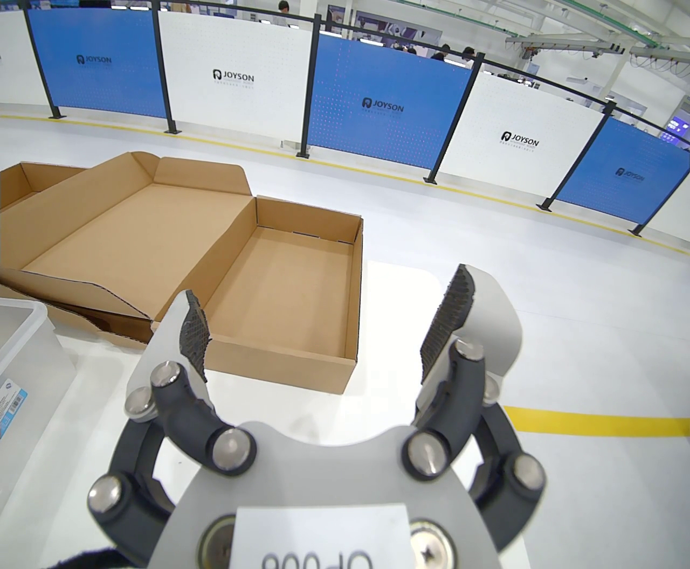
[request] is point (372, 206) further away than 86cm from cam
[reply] Yes
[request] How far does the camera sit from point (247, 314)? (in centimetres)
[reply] 36.0cm
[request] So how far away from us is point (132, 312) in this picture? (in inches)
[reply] 9.8in
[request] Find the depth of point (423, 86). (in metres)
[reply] 2.175m
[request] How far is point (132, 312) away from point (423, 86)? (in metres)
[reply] 2.727m
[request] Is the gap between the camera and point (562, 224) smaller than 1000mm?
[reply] No
